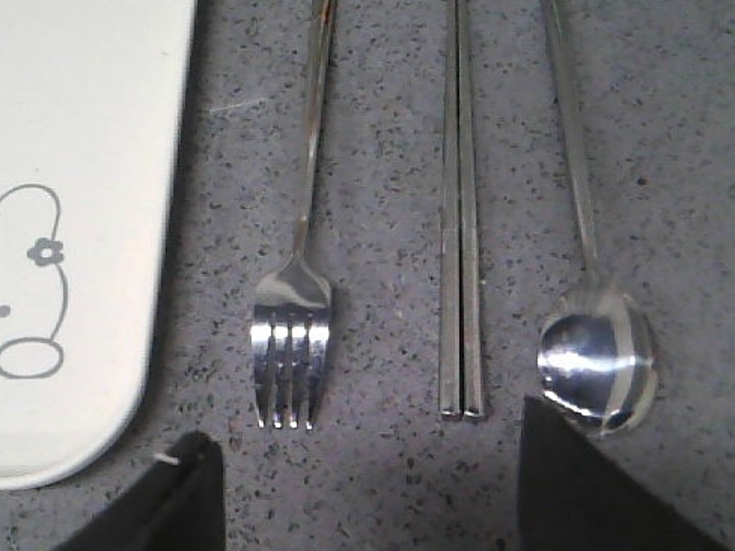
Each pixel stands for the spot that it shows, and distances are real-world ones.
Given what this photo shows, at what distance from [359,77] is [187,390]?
0.453 feet

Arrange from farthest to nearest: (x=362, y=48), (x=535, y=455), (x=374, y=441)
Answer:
(x=362, y=48) > (x=374, y=441) > (x=535, y=455)

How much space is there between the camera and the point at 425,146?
273 millimetres

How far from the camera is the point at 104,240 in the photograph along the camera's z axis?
0.250m

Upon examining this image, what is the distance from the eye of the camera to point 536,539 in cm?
10.8

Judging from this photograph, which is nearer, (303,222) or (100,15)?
(303,222)

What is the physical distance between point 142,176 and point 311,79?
0.243ft

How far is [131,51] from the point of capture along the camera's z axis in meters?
0.291

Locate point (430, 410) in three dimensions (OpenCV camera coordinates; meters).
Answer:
(0.019, 0.041, 0.227)

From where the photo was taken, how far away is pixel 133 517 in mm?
86

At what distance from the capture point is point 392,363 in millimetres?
233

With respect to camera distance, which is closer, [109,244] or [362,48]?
[109,244]

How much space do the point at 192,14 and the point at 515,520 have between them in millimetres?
219

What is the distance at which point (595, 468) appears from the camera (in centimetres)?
9.6

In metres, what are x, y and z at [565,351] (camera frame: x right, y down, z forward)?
(0.063, 0.024, 0.235)

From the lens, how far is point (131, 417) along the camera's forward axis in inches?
8.38

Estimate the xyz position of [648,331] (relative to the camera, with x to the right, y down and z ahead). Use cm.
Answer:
(9.0, 1.8, 23.9)

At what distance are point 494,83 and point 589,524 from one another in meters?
0.227

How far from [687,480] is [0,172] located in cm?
24.7

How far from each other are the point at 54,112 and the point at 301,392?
0.145 m

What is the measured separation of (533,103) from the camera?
285mm

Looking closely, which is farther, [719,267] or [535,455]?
[719,267]

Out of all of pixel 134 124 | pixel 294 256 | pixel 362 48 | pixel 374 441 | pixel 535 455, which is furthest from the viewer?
pixel 362 48
